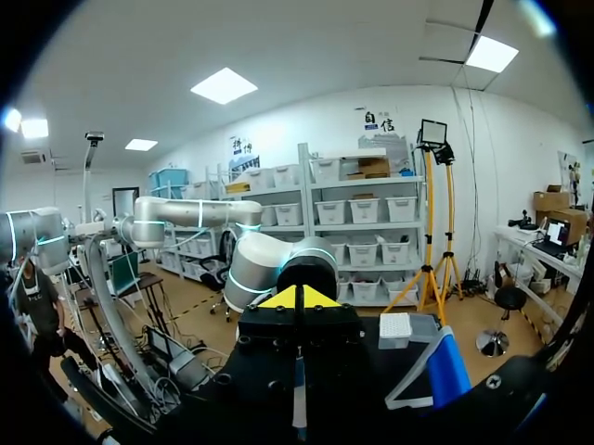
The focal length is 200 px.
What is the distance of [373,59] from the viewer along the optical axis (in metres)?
1.433

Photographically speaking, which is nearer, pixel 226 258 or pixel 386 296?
pixel 386 296

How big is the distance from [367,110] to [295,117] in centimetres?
96.1

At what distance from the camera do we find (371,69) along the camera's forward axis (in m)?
1.628

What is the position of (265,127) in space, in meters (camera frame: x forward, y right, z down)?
(2.613, -0.509, -1.302)

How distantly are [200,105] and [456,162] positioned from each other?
11.121 feet

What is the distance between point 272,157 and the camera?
261.3 centimetres

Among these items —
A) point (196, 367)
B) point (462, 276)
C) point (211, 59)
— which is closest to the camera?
point (196, 367)

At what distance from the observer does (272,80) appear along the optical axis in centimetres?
183.5

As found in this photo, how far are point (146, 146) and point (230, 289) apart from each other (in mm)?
4208

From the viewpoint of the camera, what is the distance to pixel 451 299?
159.1 centimetres

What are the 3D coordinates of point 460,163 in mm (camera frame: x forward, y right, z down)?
(1704, 1923, -641)

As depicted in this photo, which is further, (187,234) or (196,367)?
(187,234)

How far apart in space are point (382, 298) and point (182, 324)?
87.76 inches

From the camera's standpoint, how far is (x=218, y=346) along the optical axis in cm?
140.2

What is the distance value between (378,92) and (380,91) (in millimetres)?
42

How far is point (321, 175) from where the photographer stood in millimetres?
1880

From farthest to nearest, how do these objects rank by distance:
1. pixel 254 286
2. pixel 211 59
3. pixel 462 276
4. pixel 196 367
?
pixel 462 276, pixel 211 59, pixel 196 367, pixel 254 286

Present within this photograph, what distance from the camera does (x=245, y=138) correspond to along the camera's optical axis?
276.5 centimetres

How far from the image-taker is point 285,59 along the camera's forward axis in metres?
1.471

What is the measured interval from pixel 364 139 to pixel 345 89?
0.754 metres

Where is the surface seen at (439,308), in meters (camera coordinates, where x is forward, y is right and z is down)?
(1.295, 1.252, 0.827)
